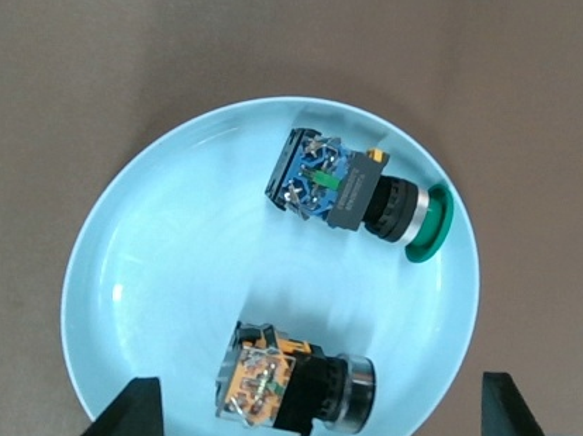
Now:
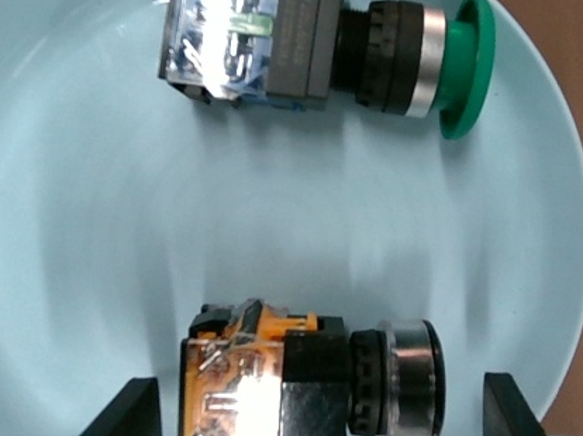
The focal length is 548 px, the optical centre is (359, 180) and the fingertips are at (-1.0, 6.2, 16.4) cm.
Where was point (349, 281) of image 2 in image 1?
[326, 324]
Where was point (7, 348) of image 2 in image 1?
[111, 323]
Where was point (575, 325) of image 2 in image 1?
[447, 379]
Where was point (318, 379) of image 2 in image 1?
[308, 382]
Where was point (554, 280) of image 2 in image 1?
[442, 352]
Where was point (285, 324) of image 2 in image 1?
[291, 345]
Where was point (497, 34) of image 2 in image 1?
[454, 214]
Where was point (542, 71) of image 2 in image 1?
[470, 239]
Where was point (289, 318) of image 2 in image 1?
[291, 341]
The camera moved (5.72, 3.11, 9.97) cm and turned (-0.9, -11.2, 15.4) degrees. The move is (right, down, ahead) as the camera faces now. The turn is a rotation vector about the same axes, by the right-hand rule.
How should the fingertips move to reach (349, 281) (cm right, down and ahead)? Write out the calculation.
Match in image 1: (326, 324)
Lens distortion: small
Corrected for the turn = (326, 324) rotated by (0.9, 11.2, -15.4) degrees = (471, 306)
Disparity in x = 471 − 349 = 122 px
Pixels from centre = 471 − 359 = 112 px
Depth = (focal length × move right − pixels from centre × move ahead) ÷ disparity = (548 × 5.72 − 112 × 9.97) ÷ 122 = (3134.56 − 1116.64) ÷ 122 = 2017.92 ÷ 122 = 16.5 cm
Right of the camera = (x − centre x) × depth ÷ focal length = (349 − 359) × 16.5 ÷ 548 = -0.3 cm
Down from the camera = (y − centre y) × depth ÷ focal length = (281 − 180) × 16.5 ÷ 548 = 3.0 cm
From the fingertips = (right, down, depth) − fingertips = (-0.3, 3.0, 16.5) − (-1.0, 6.2, 16.4) = (0.7, -3.2, 0.1) cm
If I closed now, would that point be between the fingertips? no
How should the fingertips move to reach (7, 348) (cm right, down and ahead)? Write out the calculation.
Match in image 1: (111, 323)
Lens distortion: small
Corrected for the turn = (111, 323) rotated by (0.9, 11.2, -15.4) degrees = (272, 349)
Disparity in x = 272 − 7 = 265 px
Pixels from centre = 272 − 359 = -87 px
Depth = (focal length × move right − pixels from centre × move ahead) ÷ disparity = (548 × 5.72 − (-87) × 9.97) ÷ 265 = (3134.56 − (-867.39)) ÷ 265 = 4001.95 ÷ 265 = 15.1 cm
Right of the camera = (x − centre x) × depth ÷ focal length = (7 − 359) × 15.1 ÷ 548 = -9.7 cm
Down from the camera = (y − centre y) × depth ÷ focal length = (348 − 180) × 15.1 ÷ 548 = 4.6 cm
From the fingertips = (right, down, depth) − fingertips = (-9.7, 4.6, 15.1) − (-1.0, 6.2, 16.4) = (-8.7, -1.6, -1.3) cm
If I closed now, would that point be between the fingertips? no
